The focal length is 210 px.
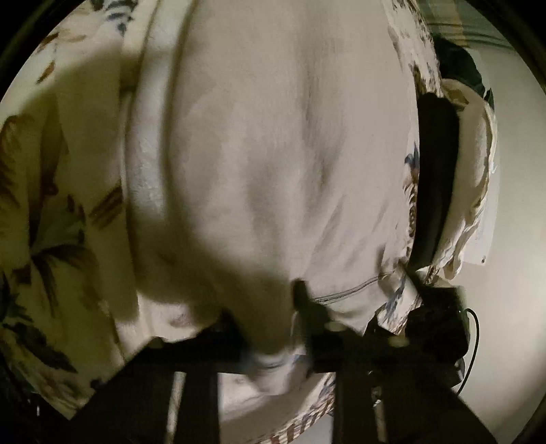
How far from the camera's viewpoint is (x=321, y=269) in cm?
15.1

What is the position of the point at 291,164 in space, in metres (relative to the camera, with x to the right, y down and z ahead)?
(0.008, -0.034, 0.100)

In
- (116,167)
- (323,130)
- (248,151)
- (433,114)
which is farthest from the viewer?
(433,114)

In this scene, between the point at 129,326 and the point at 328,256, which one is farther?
the point at 328,256

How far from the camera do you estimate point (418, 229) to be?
0.330 meters

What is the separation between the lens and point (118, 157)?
0.201 feet

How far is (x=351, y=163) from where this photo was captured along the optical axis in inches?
5.34

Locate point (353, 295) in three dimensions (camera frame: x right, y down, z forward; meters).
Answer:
(0.084, 0.068, 0.205)

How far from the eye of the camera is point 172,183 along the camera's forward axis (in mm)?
74

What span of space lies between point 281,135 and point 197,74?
0.049m

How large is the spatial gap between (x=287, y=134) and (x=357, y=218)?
9.7 cm

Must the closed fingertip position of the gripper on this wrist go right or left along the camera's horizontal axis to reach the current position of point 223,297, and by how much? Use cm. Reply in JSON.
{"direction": "left", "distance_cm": 2.5}

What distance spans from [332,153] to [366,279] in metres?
0.154

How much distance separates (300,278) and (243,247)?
54 mm

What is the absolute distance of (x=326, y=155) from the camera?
0.385ft

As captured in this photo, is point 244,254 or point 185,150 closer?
point 185,150

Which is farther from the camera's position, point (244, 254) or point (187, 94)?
point (244, 254)

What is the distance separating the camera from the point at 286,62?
8.1 cm

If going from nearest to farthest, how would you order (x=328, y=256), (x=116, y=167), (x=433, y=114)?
(x=116, y=167) → (x=328, y=256) → (x=433, y=114)

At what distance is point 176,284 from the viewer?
0.087 metres

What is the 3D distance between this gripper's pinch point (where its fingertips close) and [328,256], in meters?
0.047

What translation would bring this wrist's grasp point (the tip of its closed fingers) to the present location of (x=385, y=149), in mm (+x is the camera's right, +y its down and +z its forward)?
(104, -112, 37)

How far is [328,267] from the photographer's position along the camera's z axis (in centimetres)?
15.7

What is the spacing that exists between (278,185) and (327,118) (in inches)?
2.17

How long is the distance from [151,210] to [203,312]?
0.056 m

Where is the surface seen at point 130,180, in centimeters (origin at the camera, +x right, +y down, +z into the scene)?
(-5.8, -2.1, 6.7)

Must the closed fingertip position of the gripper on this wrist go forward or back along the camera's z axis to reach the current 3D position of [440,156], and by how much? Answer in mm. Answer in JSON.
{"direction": "forward", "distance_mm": 157}
